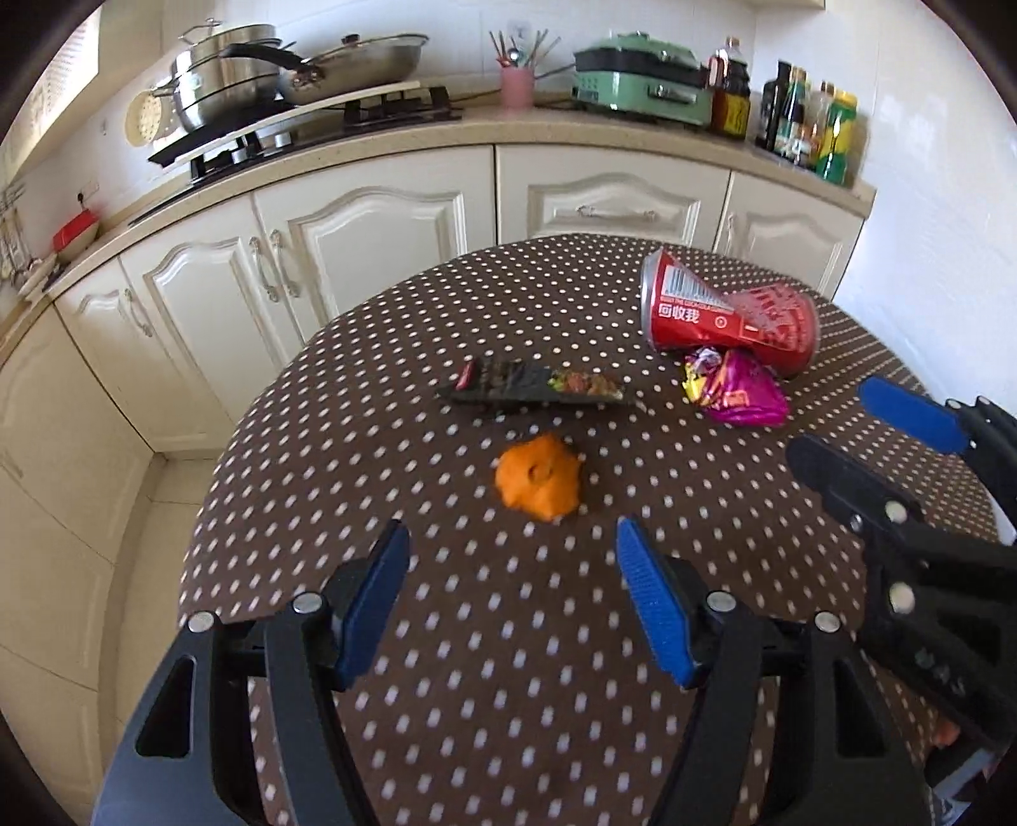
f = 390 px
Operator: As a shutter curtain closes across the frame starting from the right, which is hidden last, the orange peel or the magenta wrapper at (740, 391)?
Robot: The orange peel.
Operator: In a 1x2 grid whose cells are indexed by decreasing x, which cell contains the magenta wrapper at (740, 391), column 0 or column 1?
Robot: Column 0.
